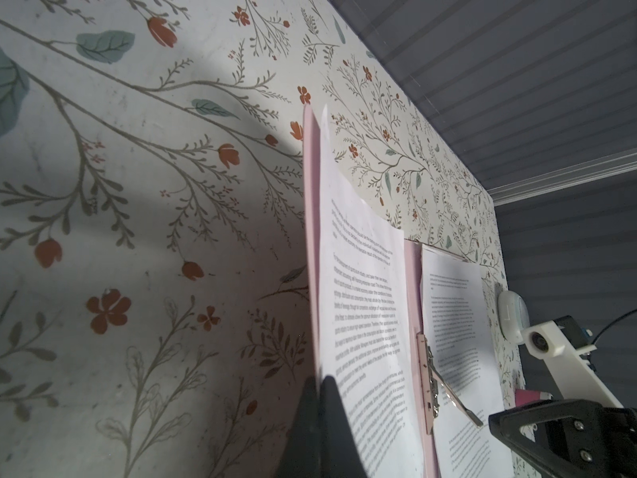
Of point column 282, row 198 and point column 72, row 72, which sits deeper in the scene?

point column 282, row 198

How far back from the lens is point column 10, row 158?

about 0.106 metres

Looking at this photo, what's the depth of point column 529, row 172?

about 0.714 metres

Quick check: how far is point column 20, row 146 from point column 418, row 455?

about 0.338 metres

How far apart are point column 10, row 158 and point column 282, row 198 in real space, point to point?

about 0.136 metres

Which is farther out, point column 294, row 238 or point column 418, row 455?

point column 418, row 455

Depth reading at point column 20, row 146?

about 0.109 metres

